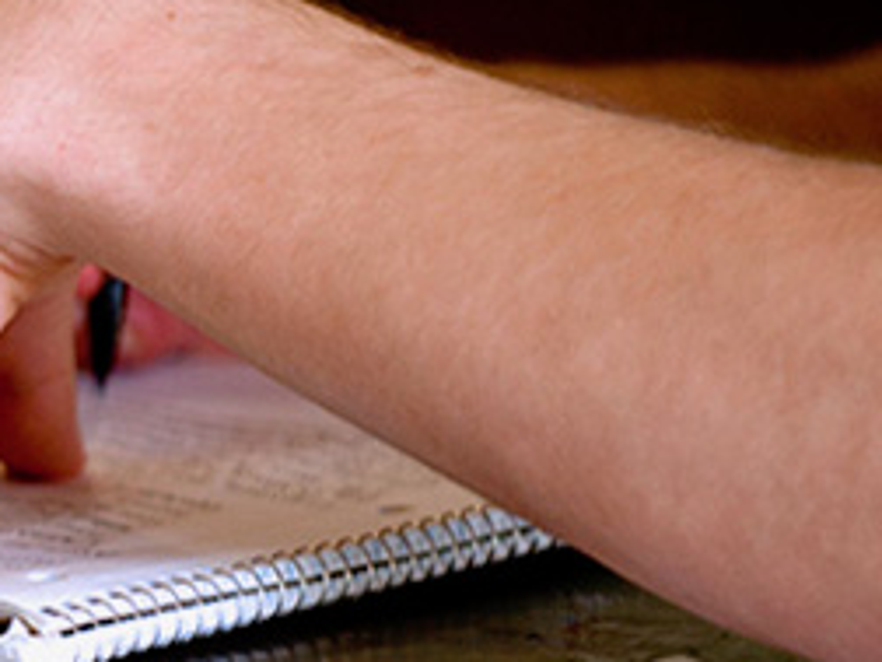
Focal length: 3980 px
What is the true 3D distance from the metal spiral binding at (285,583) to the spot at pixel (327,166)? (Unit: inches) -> about 3.2 in
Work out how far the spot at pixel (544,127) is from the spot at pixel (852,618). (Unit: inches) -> about 3.8 in
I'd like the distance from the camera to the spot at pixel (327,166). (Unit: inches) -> about 26.1 in
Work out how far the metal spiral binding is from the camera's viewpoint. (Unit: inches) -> about 27.6 in
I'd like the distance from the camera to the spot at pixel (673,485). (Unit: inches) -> about 24.5 in
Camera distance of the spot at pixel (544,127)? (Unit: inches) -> about 25.9 in
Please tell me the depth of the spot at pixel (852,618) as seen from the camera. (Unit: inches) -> about 24.4 in
